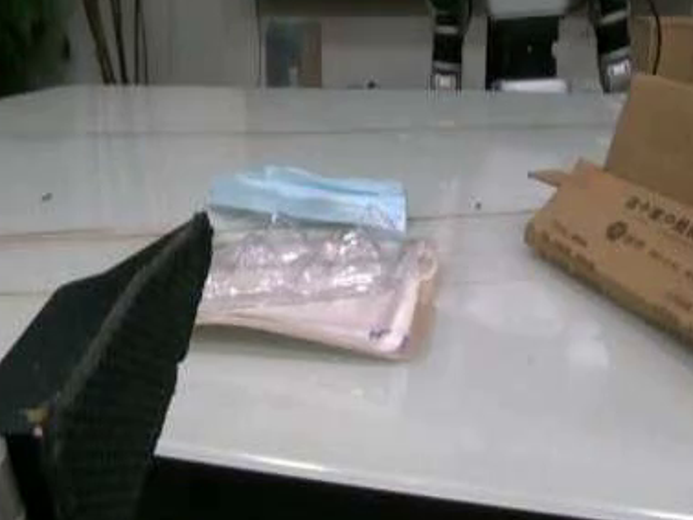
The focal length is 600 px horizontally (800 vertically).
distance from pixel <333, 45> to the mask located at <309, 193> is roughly 92.1 in
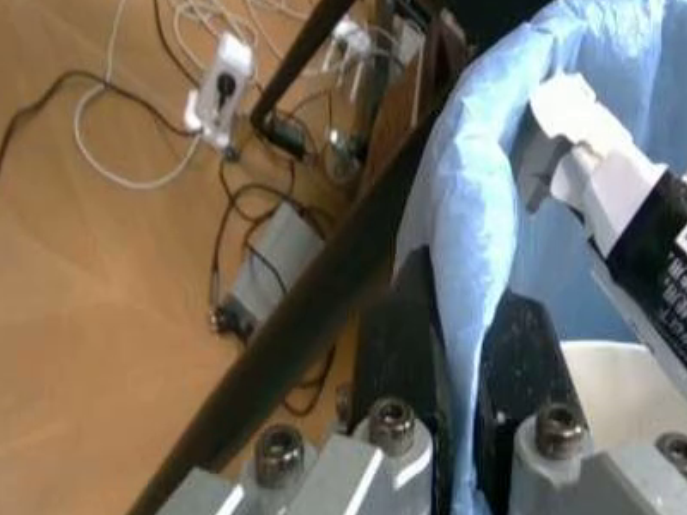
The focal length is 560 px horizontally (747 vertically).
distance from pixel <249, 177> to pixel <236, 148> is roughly 2.3 in
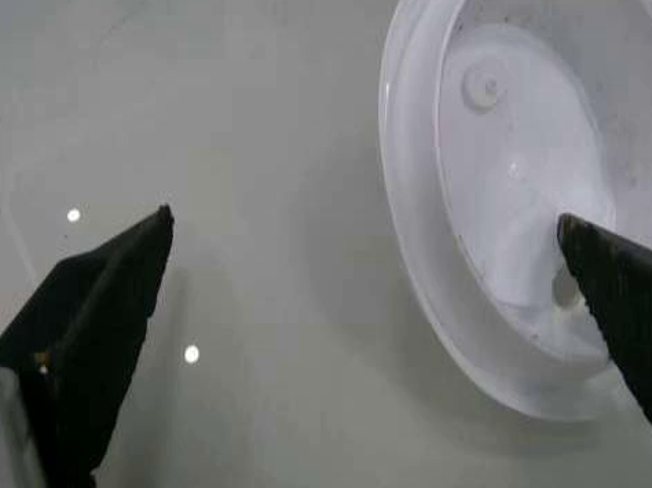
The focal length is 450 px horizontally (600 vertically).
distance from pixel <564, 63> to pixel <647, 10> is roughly 0.9 in
